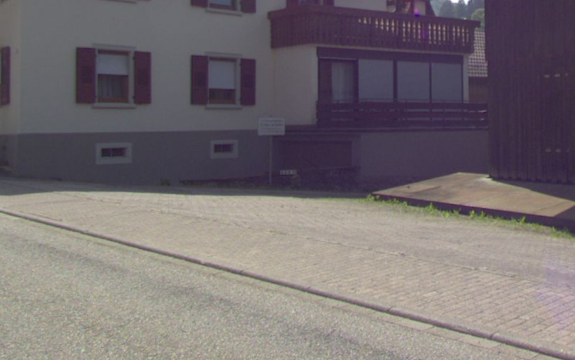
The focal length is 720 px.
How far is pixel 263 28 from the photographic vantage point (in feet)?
81.1

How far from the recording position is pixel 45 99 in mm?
20778

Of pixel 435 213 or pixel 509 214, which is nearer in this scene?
pixel 509 214

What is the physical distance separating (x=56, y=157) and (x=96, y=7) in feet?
13.7

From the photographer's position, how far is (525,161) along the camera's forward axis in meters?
16.3

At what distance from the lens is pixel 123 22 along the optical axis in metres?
21.9

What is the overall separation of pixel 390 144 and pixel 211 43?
652cm

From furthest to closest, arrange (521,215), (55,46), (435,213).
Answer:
(55,46)
(435,213)
(521,215)

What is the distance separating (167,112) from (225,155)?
2.40 m

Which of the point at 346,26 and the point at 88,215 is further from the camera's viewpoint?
the point at 346,26

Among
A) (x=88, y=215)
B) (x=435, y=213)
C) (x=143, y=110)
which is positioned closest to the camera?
(x=88, y=215)

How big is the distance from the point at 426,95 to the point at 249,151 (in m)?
6.53

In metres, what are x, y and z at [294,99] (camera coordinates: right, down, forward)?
(0.25, -2.58, 24.25)

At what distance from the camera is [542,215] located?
1300 cm

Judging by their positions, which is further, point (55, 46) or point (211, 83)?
point (211, 83)

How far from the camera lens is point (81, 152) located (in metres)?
21.4

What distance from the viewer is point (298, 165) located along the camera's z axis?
24.5 m

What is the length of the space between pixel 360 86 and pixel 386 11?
5.32m

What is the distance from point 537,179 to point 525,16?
3727mm

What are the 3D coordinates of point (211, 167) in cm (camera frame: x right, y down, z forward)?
(-229, -43, 2380)

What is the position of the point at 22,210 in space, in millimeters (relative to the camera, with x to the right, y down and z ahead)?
(-3997, 404, 12414)

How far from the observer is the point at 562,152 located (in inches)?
602

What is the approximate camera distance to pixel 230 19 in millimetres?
23956
